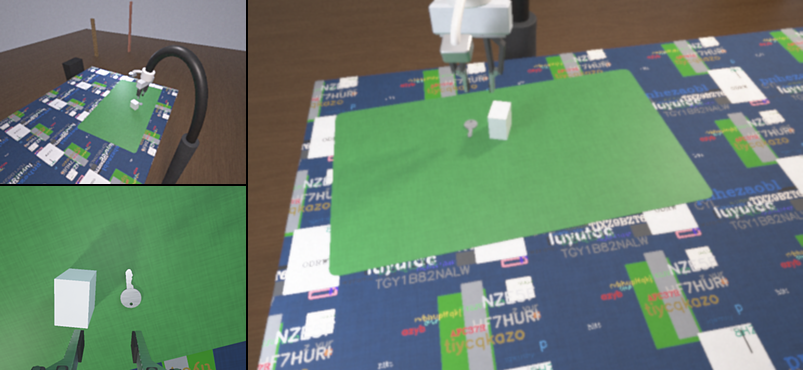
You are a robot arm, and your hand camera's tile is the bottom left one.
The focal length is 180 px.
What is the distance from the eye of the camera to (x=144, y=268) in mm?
214

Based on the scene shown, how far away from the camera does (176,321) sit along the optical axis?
0.232 metres

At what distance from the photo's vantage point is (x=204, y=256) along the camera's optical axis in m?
0.213

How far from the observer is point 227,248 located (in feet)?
0.692

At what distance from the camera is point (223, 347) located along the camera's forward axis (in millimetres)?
244

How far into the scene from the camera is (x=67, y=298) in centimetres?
16.6

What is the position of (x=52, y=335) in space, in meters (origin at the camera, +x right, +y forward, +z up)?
(-0.098, 0.234, -0.080)

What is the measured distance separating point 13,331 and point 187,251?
0.250m

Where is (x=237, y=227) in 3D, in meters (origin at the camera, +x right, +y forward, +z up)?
(0.127, 0.205, 0.057)

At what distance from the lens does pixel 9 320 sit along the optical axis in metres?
0.227

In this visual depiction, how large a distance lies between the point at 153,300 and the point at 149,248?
6.6cm

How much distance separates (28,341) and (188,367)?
22.5 cm

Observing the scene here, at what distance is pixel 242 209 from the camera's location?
201mm

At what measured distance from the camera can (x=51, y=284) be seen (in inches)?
8.53

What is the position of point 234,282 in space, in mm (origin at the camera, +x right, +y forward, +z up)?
(133, 221, -6)

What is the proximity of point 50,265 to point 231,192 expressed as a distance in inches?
8.58
